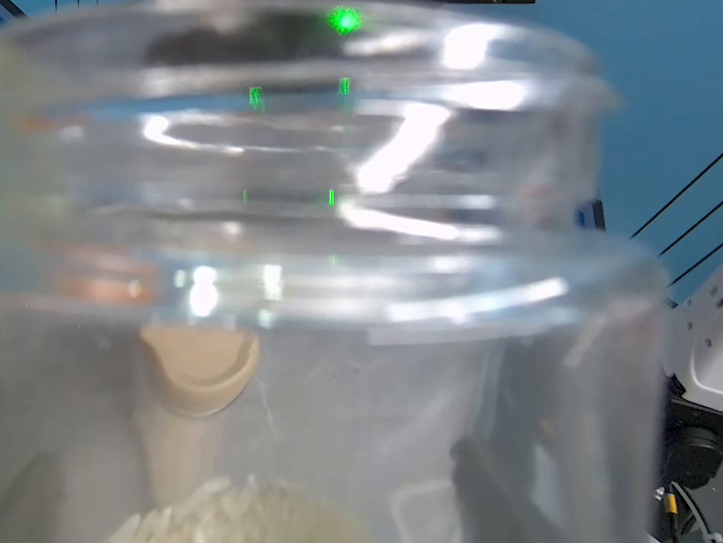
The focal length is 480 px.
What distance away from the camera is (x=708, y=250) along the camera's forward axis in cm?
69.5

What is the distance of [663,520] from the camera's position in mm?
523

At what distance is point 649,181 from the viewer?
2.220 feet

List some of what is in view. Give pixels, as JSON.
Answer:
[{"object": "open jar", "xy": [335, 140]}]

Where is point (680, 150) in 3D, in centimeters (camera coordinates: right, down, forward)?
(36.4, -14.0, 64.5)

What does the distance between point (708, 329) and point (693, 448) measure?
9.3 centimetres

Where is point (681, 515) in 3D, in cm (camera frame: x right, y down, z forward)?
(27.5, 19.8, 53.0)

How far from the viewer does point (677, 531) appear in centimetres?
51.7

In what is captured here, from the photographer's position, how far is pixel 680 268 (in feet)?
2.368

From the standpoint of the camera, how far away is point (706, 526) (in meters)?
0.534

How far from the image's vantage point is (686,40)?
22.96 inches

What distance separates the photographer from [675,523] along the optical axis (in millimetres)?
519
